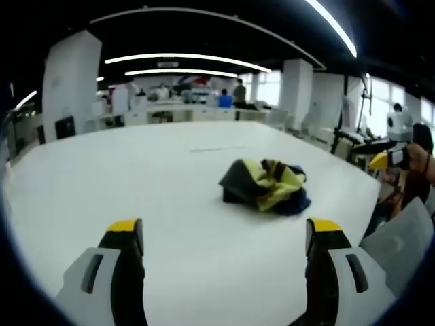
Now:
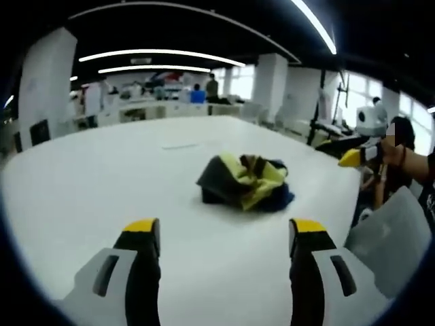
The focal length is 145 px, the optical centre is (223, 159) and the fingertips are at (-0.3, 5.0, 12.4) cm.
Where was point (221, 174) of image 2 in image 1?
[242, 176]
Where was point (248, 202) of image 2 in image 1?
[265, 204]
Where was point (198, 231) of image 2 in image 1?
[215, 228]
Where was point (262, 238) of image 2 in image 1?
[275, 238]
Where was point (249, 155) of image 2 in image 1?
[269, 160]
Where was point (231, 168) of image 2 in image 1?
[252, 171]
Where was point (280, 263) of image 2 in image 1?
[290, 264]
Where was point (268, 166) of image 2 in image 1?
[287, 171]
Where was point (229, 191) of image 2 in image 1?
[248, 193]
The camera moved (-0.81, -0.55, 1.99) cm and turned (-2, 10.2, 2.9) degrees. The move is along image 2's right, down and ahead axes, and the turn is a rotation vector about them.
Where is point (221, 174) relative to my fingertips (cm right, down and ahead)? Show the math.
In image 1: (242, 176)
Lens distortion: small
With the camera's turn undone = (242, 176) rotated by (2, -10.2, -2.9) degrees = (217, 170)
Disparity in x = 217 - 221 = -4 px, too small to triangulate
Depth by eye: about 26.9 cm
Right of the camera = (x - centre x) * depth / focal length = (221 - 223) * 26.9 / 145 = -0.4 cm
Down from the camera = (y - centre y) * depth / focal length = (174 - 159) * 26.9 / 145 = 2.8 cm
From the fingertips = (right, down, depth) - fingertips = (-0.4, 2.8, 26.9) - (-0.3, 5.0, 12.4) = (-0.1, -2.2, 14.5) cm
Between the fingers? no
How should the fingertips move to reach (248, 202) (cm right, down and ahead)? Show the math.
In image 1: (265, 204)
Lens distortion: small
With the camera's turn undone = (265, 204) rotated by (2, -10.2, -2.9) degrees = (240, 196)
Disparity in x = 240 - 248 = -8 px, too small to triangulate
Depth by eye: about 26.3 cm
Right of the camera: about 4.8 cm
Down from the camera: about 8.2 cm
From the fingertips = (right, down, depth) - fingertips = (4.8, 8.2, 26.3) - (-0.3, 5.0, 12.4) = (5.1, 3.2, 13.9) cm
Between the fingers? no
